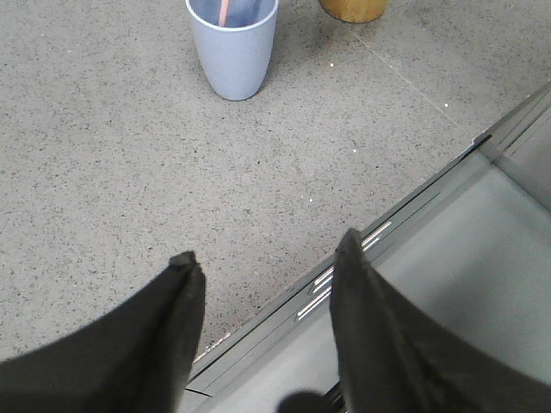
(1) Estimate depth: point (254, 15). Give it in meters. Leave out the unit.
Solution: 0.393
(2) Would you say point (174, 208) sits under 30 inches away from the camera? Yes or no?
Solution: yes
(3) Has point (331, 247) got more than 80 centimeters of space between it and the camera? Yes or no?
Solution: no
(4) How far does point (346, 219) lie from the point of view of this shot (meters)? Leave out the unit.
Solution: 0.382
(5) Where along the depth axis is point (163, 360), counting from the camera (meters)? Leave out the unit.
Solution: 0.082
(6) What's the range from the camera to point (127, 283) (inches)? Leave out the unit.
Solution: 13.6
